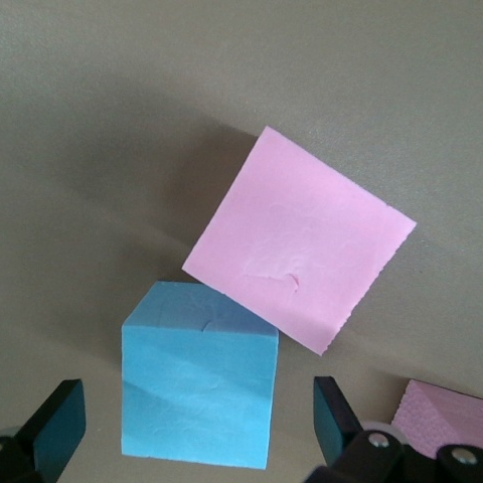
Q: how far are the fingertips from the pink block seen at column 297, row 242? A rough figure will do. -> The Euclidean distance from the gripper fingertips to the pink block seen at column 297, row 242 is 3 in.
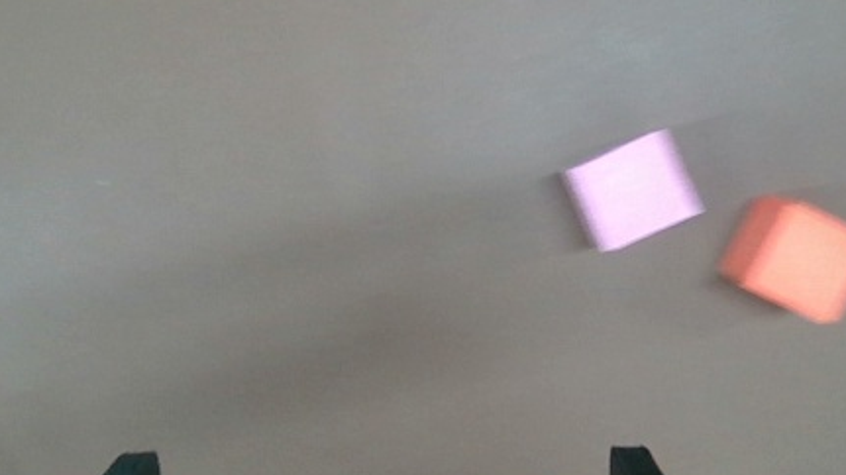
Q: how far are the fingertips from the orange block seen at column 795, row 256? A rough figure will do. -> The Euclidean distance from the gripper fingertips to the orange block seen at column 795, row 256 is 16 in.
